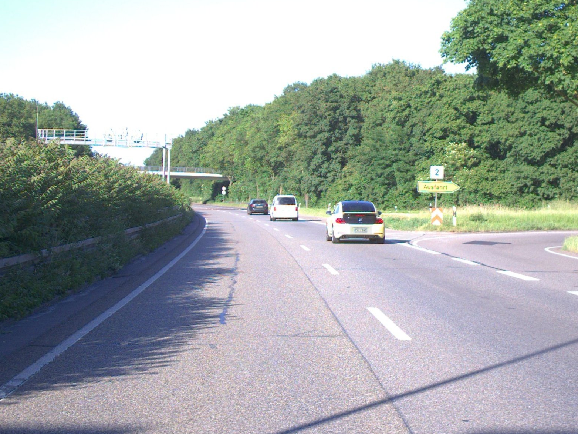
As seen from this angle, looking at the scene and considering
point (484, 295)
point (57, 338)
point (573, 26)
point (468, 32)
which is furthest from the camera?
point (468, 32)

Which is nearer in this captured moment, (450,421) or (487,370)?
(450,421)

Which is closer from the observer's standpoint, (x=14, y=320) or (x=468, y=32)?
(x=14, y=320)

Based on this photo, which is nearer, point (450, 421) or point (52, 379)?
point (450, 421)

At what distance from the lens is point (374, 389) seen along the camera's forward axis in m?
10.4

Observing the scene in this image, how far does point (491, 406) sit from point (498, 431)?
969 mm

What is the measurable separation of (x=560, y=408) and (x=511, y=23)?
34.9 m

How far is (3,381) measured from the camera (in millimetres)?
10726

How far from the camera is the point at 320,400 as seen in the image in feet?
32.2

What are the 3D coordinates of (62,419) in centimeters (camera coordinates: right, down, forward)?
(-159, 141, 891)

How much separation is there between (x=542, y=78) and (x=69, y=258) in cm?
3320

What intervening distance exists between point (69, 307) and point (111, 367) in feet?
22.1

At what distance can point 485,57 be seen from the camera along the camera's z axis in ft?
148

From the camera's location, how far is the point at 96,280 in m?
21.3

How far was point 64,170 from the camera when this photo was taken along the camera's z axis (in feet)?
64.8

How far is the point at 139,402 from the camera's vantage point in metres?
9.79

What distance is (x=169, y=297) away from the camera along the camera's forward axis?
1995 centimetres

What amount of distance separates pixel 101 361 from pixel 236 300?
7460 millimetres

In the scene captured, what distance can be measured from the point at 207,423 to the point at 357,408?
1275 mm

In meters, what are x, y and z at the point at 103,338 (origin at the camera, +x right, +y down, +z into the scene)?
(-2.04, 1.33, 13.96)

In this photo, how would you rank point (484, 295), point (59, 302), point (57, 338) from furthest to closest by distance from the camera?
point (484, 295), point (59, 302), point (57, 338)

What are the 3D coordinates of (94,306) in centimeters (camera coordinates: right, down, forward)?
(-284, 129, 1849)

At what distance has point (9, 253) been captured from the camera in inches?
556
